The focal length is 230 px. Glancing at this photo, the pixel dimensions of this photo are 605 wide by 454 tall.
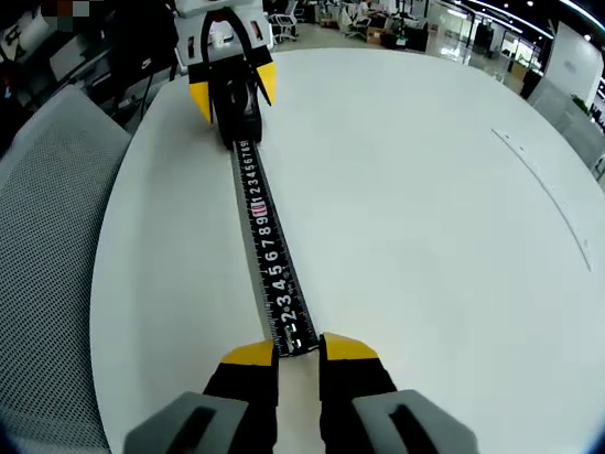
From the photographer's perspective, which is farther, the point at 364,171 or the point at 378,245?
the point at 364,171

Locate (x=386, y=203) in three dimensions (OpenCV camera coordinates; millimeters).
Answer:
(71, -20, 188)

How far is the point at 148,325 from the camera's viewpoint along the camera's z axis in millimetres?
133

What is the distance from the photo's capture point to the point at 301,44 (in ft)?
10.24

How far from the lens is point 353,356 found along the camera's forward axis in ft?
0.27

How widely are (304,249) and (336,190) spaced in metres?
0.06

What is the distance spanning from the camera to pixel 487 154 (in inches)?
9.27

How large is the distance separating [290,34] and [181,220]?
483.4 centimetres

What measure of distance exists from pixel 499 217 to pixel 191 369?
301 mm

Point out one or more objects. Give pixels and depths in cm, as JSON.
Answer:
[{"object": "blade", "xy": [266, 242], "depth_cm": 15.4}, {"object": "case", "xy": [237, 105], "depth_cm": 19.4}]

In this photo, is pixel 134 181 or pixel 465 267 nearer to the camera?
pixel 465 267

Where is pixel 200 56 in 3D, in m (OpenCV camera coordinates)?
(-0.104, -0.174, 0.173)

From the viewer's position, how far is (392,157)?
222 mm

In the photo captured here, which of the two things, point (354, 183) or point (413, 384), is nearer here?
point (413, 384)

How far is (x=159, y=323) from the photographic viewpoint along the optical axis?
134 millimetres

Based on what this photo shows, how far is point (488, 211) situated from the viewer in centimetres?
18.2

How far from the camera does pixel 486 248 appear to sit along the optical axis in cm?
15.9

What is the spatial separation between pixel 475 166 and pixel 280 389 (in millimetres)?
299
